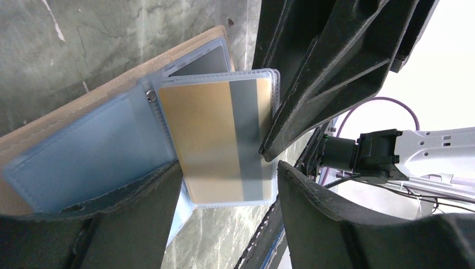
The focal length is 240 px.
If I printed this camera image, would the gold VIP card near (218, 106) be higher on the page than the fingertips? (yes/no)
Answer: yes
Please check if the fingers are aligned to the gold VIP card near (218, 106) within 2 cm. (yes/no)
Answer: no
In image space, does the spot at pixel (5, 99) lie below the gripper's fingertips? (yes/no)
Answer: no
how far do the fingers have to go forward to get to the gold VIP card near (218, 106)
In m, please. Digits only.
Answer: 0.007
